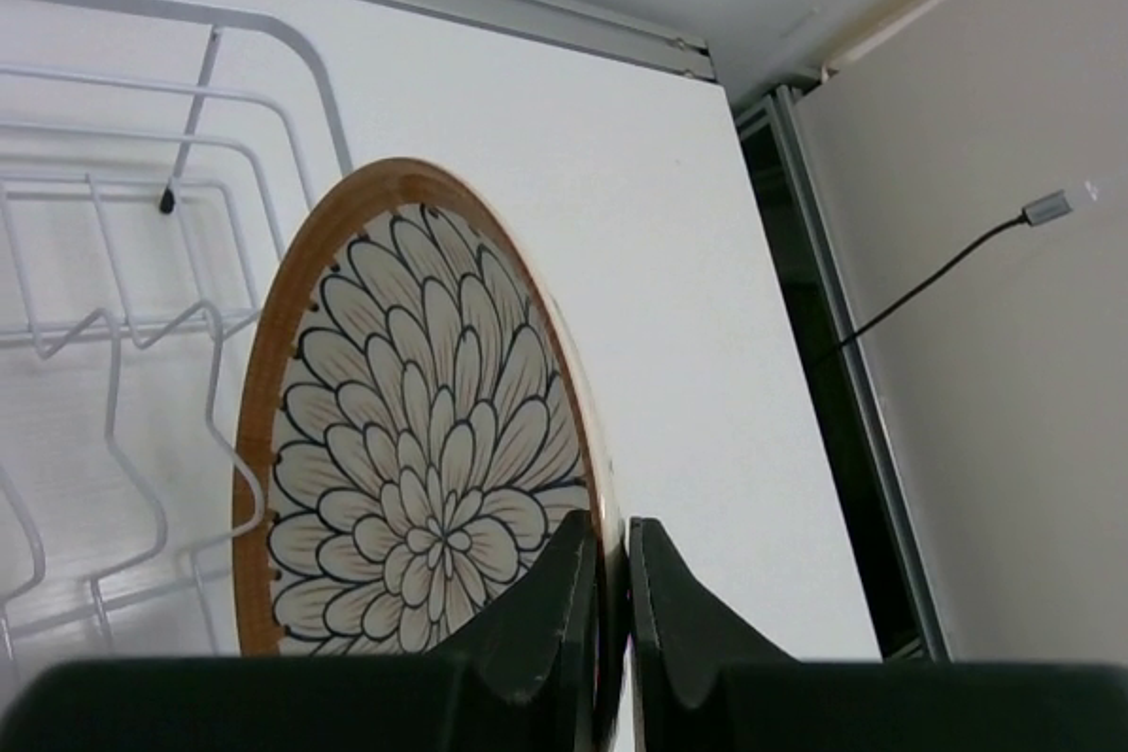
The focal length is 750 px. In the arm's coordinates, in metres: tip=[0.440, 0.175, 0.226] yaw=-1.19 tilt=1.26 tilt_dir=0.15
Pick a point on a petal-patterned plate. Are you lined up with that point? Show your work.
Petal-patterned plate: at (422, 439)
Going straight down, the gripper lands at: (442, 575)
Gap right in the image: about -0.010 m
Gap up in the image: about 0.037 m
Image right, in the arm's axes = (cos(yaw), sin(yaw)) = (cos(-1.19), sin(-1.19)) = (0.372, -0.928)
Image up, in the arm's axes = (-sin(yaw), cos(yaw)) = (0.928, 0.372)
Move = gap right * image right + gap up * image up = -0.010 * (0.372, -0.928) + 0.037 * (0.928, 0.372) = (0.031, 0.023) m
Goal = tip + move = (0.440, 0.175) + (0.031, 0.023) = (0.471, 0.198) m
Length of the move = sqrt(0.031^2 + 0.023^2) = 0.039 m
Lined up (within 0.02 m)? 0.039 >= 0.02, so no
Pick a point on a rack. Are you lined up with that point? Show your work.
Rack: at (186, 197)
Going straight down, the gripper lands at: (442, 575)
Gap right in the image: about -0.075 m
Gap up in the image: about 0.186 m
Image right, in the arm's axes = (cos(yaw), sin(yaw)) = (cos(-1.19), sin(-1.19)) = (0.372, -0.928)
Image up, in the arm's axes = (-sin(yaw), cos(yaw)) = (0.928, 0.372)
Move = gap right * image right + gap up * image up = -0.075 * (0.372, -0.928) + 0.186 * (0.928, 0.372) = (0.145, 0.139) m
Goal = tip + move = (0.440, 0.175) + (0.145, 0.139) = (0.585, 0.314) m
Length of the move = sqrt(0.145^2 + 0.139^2) = 0.201 m
Lined up (within 0.02 m)? 0.201 >= 0.02, so no
